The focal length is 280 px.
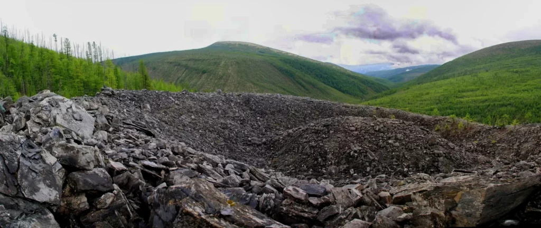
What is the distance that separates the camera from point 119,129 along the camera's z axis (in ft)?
50.7

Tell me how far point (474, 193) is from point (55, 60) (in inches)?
2885

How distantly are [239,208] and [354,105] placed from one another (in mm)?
30375

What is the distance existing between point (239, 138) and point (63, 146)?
1486cm

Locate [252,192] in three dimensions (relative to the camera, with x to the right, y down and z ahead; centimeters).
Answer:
(-64, 273, 977)

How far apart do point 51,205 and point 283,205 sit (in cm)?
628

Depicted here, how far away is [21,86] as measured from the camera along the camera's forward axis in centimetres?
6047

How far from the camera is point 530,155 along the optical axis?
60.3ft

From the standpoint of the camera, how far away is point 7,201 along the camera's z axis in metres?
6.95

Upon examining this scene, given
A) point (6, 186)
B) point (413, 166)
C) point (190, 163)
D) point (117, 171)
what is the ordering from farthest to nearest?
point (413, 166) → point (190, 163) → point (117, 171) → point (6, 186)

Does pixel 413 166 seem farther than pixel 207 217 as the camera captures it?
Yes

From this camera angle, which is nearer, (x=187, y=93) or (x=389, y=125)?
(x=389, y=125)

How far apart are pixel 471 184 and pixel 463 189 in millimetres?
466

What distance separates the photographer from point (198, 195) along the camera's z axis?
7695mm

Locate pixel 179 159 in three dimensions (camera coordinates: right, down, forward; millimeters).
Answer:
(-3905, 1958, 12016)

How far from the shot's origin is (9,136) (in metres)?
7.84

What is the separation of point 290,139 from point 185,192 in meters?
13.8

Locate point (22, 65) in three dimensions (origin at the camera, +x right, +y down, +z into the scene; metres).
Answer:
(-57.17, -11.26, 64.62)

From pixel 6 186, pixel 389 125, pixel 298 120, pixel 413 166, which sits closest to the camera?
pixel 6 186

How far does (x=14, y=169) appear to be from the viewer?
291 inches

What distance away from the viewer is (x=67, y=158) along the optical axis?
27.1 feet

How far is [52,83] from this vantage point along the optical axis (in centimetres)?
5853

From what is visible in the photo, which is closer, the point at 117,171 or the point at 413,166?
the point at 117,171
